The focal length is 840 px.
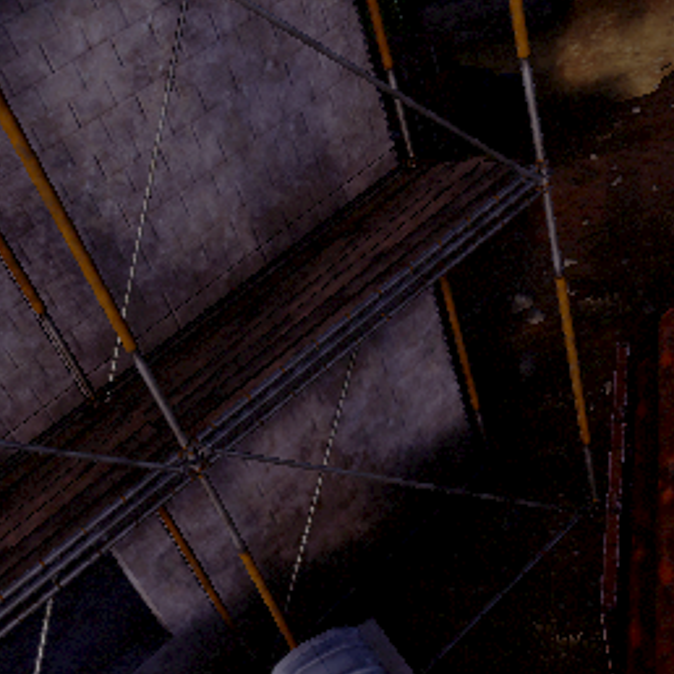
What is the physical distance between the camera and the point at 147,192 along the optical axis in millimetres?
7056

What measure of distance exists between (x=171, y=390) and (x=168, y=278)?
4.04ft

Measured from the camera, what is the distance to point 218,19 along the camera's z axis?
7.46 m

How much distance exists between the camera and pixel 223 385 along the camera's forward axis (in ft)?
21.4

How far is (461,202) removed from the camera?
7.76 meters

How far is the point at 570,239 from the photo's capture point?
15.7 m

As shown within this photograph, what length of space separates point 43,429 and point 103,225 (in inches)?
69.6

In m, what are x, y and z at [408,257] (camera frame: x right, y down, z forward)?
(0.53, -0.57, 7.30)

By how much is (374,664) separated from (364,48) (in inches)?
221

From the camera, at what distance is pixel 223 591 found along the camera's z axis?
858cm

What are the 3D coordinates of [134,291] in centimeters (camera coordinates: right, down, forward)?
(-179, -35, 732)

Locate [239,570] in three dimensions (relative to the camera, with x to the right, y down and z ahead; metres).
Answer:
(-1.08, 2.55, 8.68)

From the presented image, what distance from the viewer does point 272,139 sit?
8.03 metres

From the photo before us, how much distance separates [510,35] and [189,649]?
20.6 metres

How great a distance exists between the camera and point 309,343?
262 inches

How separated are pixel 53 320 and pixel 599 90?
1653 cm

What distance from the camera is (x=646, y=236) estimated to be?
14.7 metres

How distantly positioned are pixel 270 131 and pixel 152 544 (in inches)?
156
